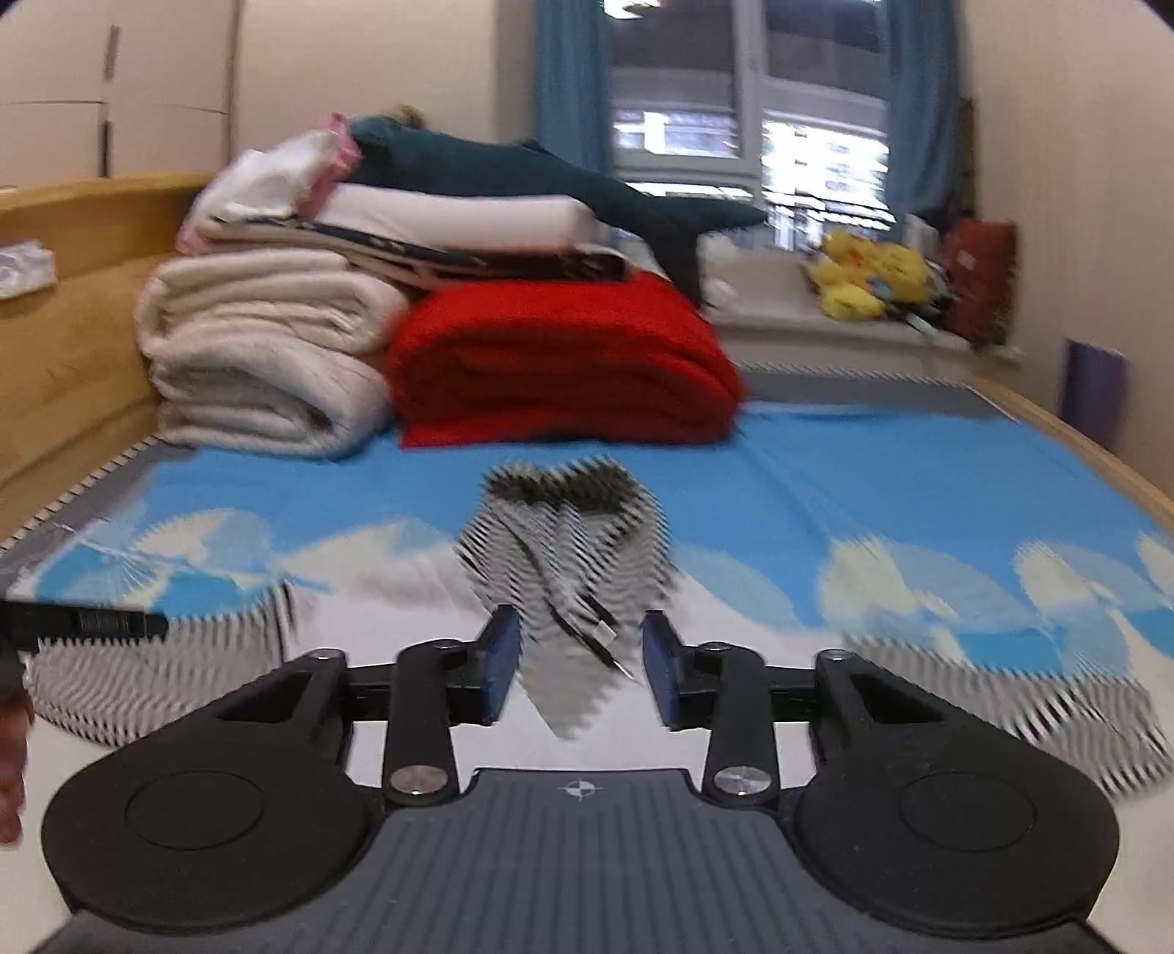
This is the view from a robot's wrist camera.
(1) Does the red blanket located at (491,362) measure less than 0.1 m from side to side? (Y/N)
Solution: N
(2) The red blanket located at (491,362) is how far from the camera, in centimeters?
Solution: 79.8 cm
